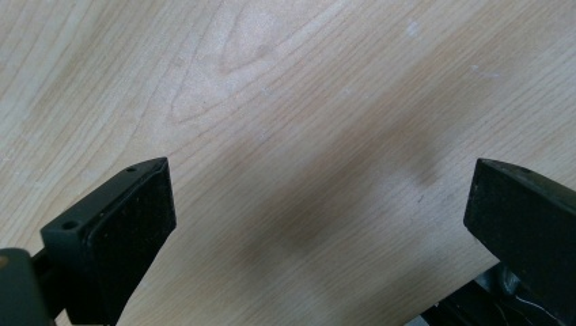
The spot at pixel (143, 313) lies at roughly 5.3 in from the camera.
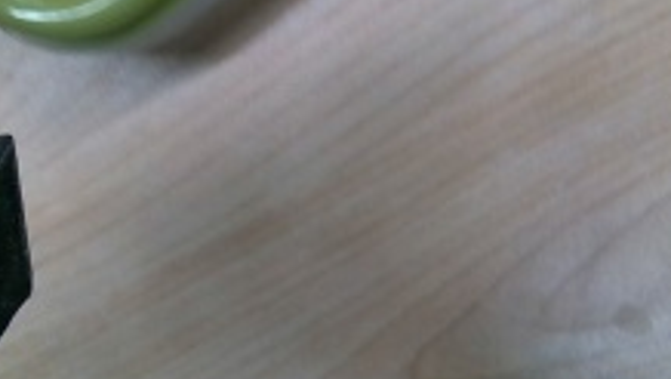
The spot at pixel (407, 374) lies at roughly 5.6 in from the camera.
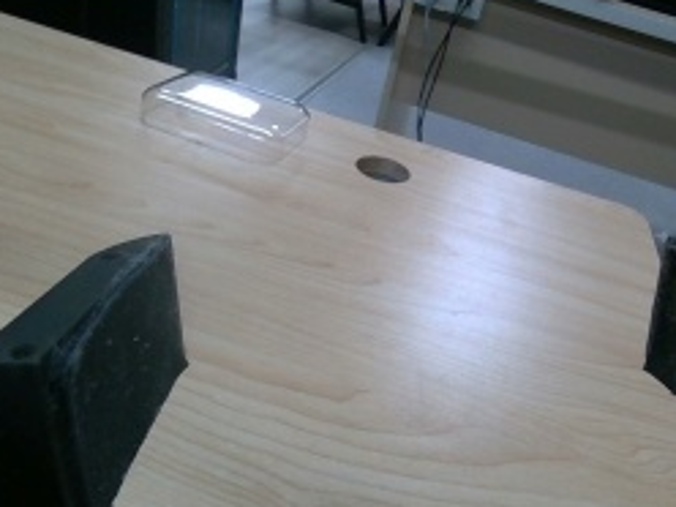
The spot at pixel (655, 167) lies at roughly 52.4 in from the camera.
